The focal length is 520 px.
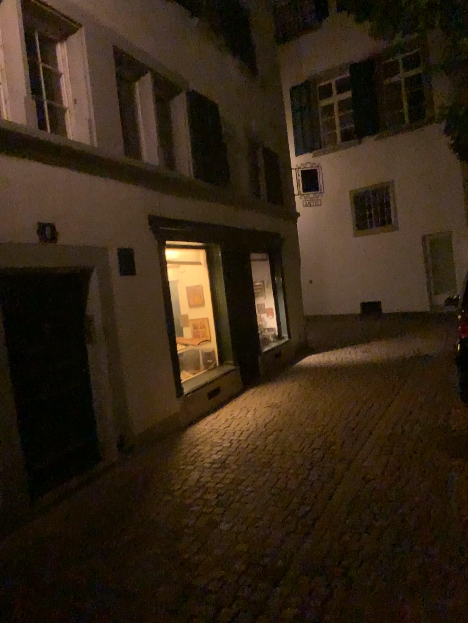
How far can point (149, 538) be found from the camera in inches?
135

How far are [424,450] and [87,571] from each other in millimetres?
2877

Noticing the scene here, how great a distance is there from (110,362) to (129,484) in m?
1.19

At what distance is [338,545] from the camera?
10.2 ft

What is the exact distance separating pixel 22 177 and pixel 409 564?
3.75 m

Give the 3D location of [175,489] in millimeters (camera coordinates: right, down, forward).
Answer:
(-464, 1492, 4184)

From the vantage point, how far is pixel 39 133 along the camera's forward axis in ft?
13.9

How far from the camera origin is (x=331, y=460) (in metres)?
4.50

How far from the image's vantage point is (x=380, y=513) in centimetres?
344

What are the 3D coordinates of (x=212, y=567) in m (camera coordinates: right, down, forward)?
(-0.12, 1.53, 3.01)

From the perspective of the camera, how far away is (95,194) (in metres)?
4.90

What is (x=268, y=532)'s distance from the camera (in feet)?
11.0

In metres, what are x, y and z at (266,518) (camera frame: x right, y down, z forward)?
(0.23, 1.47, 3.57)

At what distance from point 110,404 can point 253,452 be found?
145cm

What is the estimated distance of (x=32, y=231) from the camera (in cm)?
412

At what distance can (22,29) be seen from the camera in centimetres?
441
